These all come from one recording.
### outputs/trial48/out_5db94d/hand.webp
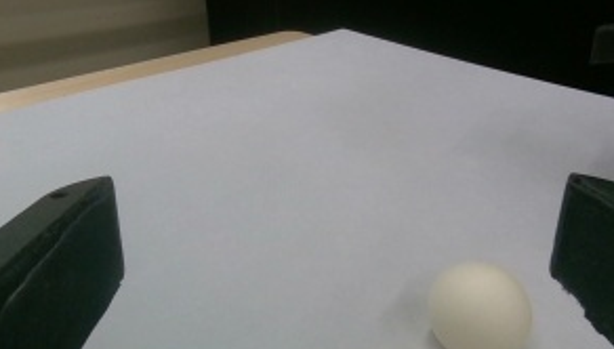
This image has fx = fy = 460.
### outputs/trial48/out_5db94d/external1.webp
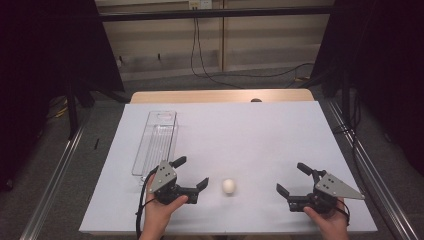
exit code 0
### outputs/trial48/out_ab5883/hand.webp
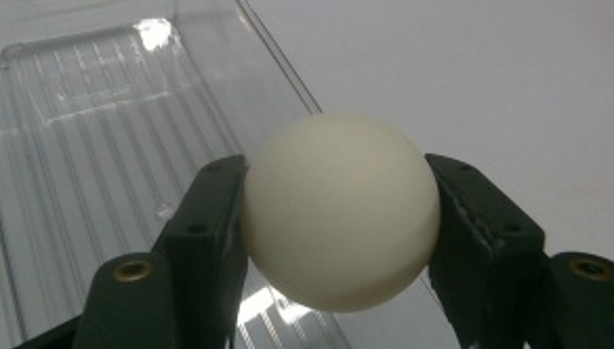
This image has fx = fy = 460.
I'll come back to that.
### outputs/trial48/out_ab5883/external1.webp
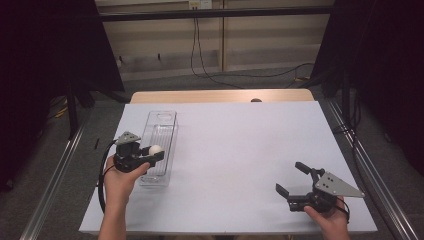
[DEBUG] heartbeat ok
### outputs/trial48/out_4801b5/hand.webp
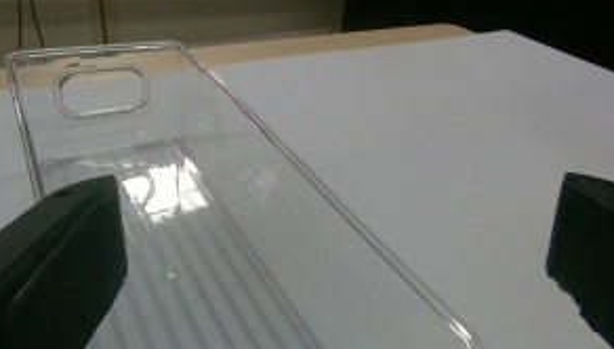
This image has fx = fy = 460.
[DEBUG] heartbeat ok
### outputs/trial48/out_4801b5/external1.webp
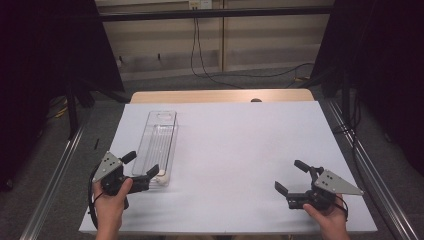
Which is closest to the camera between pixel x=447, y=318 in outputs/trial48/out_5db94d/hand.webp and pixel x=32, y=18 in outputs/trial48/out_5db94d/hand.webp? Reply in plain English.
Comparing pixel x=447, y=318 in outputs/trial48/out_5db94d/hand.webp with pixel x=32, y=18 in outputs/trial48/out_5db94d/hand.webp, the nearer to the camera is pixel x=447, y=318 in outputs/trial48/out_5db94d/hand.webp.
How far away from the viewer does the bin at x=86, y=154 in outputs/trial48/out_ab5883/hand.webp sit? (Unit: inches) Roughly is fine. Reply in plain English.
The range from the camera to the bin at x=86, y=154 in outputs/trial48/out_ab5883/hand.webp is 8 in.
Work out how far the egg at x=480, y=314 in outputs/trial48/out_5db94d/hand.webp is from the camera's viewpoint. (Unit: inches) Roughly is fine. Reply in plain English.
Along the camera's viewing axis, the egg at x=480, y=314 in outputs/trial48/out_5db94d/hand.webp is 7 in out.
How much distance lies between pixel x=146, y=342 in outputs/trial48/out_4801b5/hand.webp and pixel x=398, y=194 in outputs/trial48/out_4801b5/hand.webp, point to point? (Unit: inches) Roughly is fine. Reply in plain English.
Taking depth into account, pixel x=146, y=342 in outputs/trial48/out_4801b5/hand.webp and pixel x=398, y=194 in outputs/trial48/out_4801b5/hand.webp are 7 in apart.
